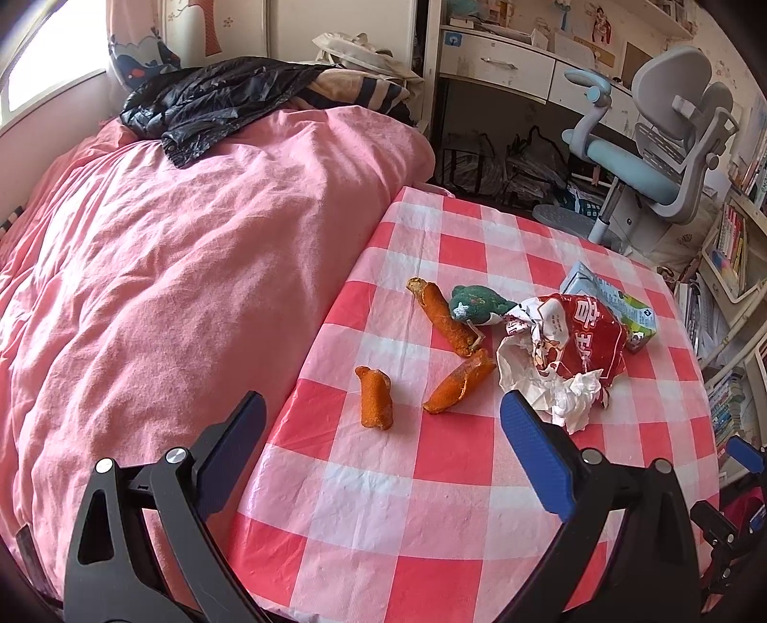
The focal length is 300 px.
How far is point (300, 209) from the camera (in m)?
0.29
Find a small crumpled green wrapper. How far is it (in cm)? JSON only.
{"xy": [475, 302], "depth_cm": 23.1}
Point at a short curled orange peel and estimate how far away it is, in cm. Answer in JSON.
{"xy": [375, 397], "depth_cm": 19.3}
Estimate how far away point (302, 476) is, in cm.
16.8
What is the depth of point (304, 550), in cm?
13.4
